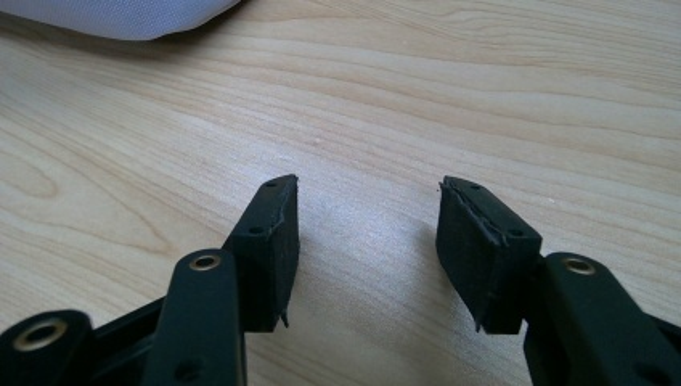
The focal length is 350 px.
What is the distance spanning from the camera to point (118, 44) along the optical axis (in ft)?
0.516

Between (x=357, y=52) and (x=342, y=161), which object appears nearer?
(x=342, y=161)

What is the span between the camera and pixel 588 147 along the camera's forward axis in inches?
5.03

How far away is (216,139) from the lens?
130mm

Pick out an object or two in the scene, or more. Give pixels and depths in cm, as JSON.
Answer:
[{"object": "case", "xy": [121, 16], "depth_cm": 12.6}]

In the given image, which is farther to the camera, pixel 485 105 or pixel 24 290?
pixel 485 105

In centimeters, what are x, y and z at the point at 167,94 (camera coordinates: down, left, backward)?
(-4.0, 7.0, -14.2)

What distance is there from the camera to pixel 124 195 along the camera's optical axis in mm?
118

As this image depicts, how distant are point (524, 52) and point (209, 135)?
0.456 feet

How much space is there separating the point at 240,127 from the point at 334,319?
7.8 centimetres

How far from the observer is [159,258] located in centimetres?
10.7

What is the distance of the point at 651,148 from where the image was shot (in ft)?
0.418

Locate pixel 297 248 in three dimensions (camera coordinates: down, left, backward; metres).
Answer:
(0.017, 0.013, -0.105)

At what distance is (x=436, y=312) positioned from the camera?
0.323 ft

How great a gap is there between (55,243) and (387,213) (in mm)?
106

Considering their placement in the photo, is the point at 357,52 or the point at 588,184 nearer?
the point at 588,184

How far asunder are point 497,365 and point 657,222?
7.4 centimetres

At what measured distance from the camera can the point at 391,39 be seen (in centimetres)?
15.8
